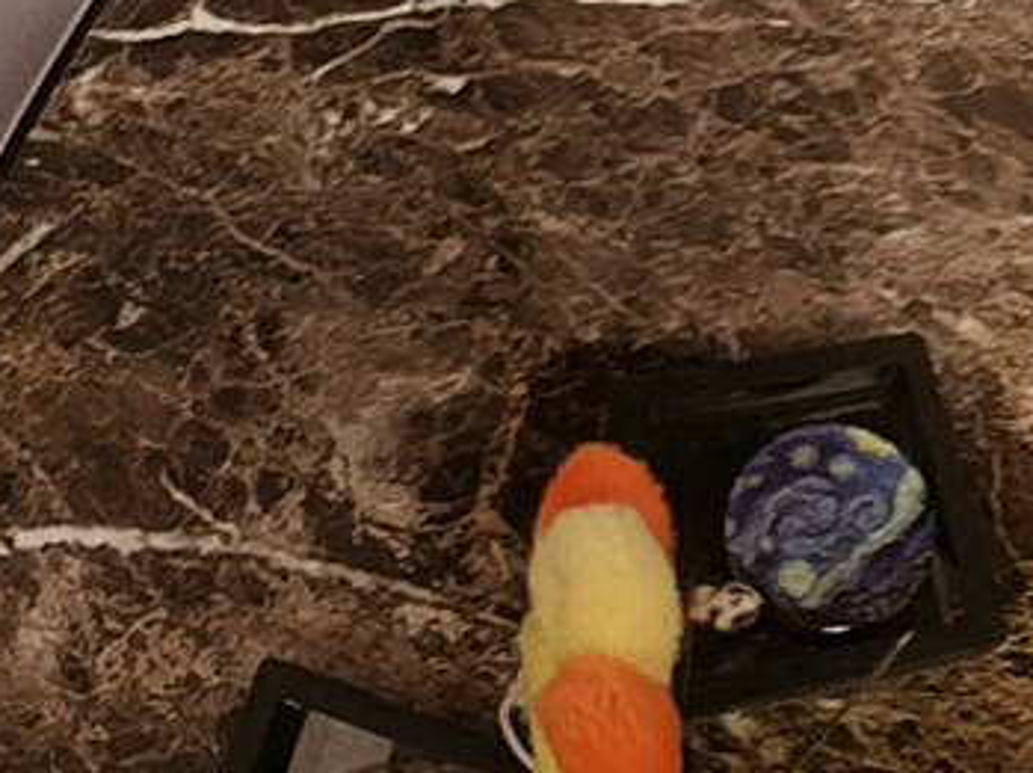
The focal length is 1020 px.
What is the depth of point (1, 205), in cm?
26.6
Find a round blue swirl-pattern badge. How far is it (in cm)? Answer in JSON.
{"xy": [827, 522], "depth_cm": 19.7}
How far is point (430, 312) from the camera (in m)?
0.240
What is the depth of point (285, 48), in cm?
28.3
